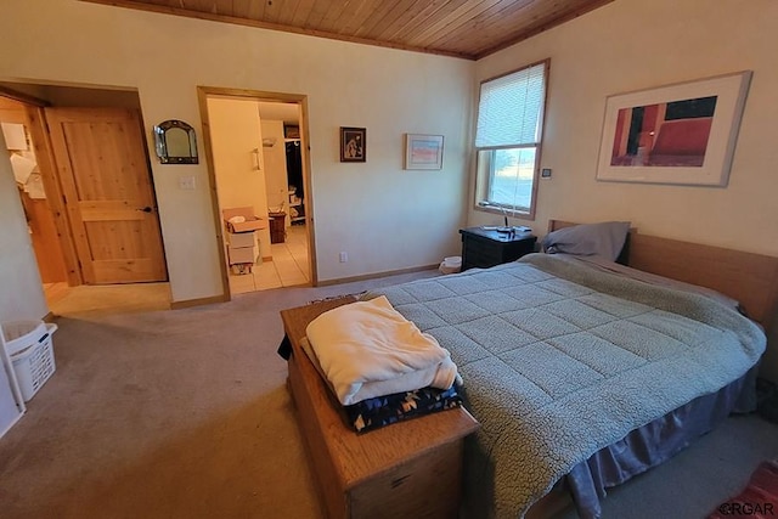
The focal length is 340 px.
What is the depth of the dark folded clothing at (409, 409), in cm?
110.6
